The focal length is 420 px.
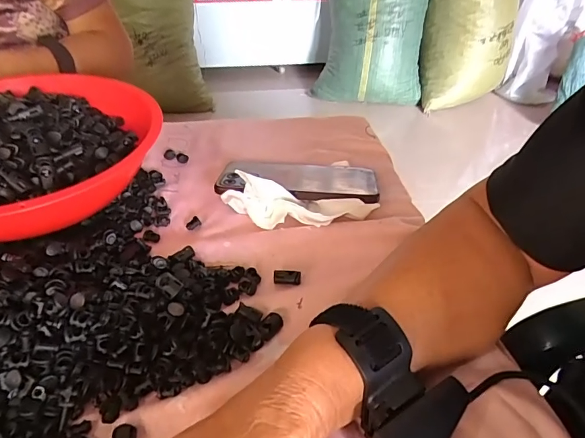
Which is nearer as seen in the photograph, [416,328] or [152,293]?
[416,328]

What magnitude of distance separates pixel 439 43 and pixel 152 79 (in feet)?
3.609

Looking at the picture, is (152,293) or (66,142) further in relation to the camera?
(66,142)

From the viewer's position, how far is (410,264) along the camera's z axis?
0.286 m

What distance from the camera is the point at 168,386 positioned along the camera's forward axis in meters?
0.276

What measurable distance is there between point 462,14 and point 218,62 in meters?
1.439

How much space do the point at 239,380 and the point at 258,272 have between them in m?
0.098

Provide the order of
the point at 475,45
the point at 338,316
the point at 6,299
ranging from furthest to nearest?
the point at 475,45 > the point at 6,299 > the point at 338,316

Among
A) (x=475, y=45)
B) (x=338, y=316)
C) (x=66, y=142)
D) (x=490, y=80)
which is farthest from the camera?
(x=490, y=80)

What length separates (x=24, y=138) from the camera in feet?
1.139

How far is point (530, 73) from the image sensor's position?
168.6 centimetres

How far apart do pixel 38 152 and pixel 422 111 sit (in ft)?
5.233

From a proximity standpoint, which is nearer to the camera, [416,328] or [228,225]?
[416,328]

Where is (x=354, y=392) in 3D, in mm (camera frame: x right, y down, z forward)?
(33, 93, 229)

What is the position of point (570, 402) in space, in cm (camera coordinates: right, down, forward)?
(19.5, 12.9, 29.8)

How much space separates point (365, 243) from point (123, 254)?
0.209 metres

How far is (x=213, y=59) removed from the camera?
2.416m

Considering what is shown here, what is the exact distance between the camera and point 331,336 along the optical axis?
239 millimetres

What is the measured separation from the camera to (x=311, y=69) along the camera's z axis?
1.918 metres

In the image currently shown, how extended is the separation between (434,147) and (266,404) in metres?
1.644

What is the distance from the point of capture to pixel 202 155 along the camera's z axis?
0.489 meters

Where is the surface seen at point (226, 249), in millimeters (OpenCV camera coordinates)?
(-57, 26, 365)

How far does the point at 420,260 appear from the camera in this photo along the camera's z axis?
0.286m
